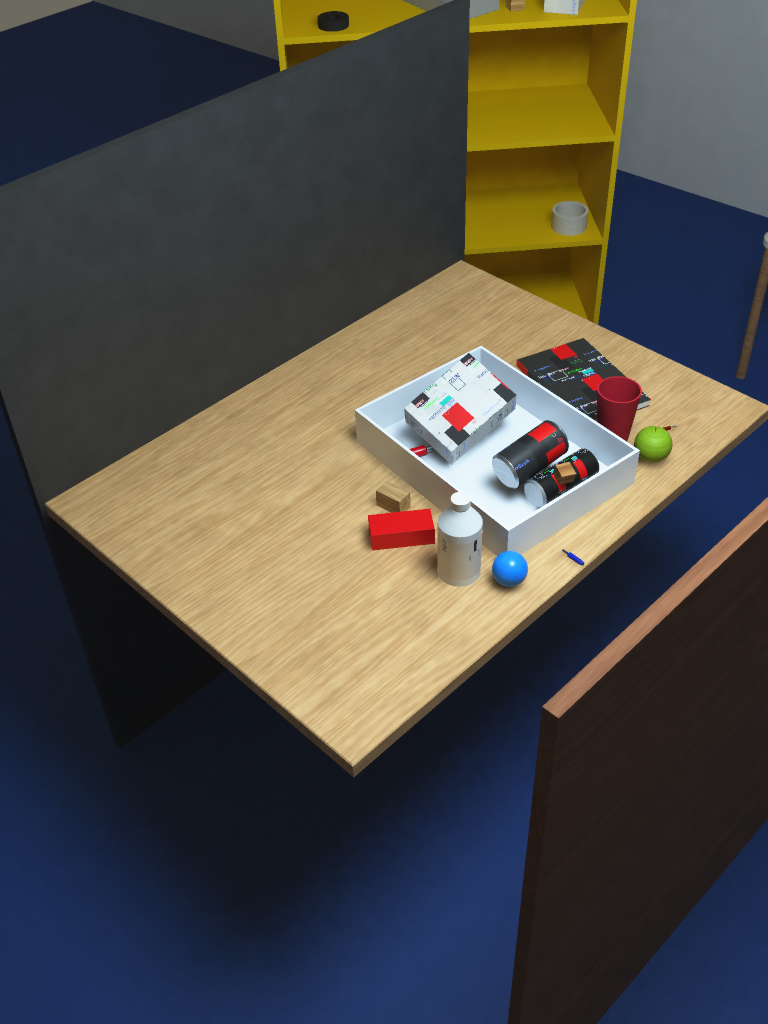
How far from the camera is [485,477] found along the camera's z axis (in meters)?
1.957

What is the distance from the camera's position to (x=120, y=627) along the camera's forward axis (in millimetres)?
2251

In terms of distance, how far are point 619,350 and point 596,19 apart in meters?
0.797

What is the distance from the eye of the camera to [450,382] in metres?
1.982

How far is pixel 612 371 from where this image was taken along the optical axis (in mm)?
2146

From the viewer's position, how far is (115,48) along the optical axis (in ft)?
17.516

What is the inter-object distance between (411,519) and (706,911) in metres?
0.985

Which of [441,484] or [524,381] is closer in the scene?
[441,484]

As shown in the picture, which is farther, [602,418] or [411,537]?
[602,418]

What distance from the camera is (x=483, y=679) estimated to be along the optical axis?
8.362ft

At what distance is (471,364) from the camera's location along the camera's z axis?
1.992 meters

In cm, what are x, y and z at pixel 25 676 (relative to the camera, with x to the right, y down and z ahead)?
(-83.1, 38.1, 259.6)

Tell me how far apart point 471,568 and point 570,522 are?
0.221 metres

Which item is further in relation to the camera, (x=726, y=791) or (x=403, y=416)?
(x=403, y=416)

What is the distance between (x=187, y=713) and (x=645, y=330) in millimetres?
1915

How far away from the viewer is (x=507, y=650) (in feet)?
8.555

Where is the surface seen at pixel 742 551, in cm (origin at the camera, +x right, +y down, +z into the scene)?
(39.8, 4.4, 124.2)
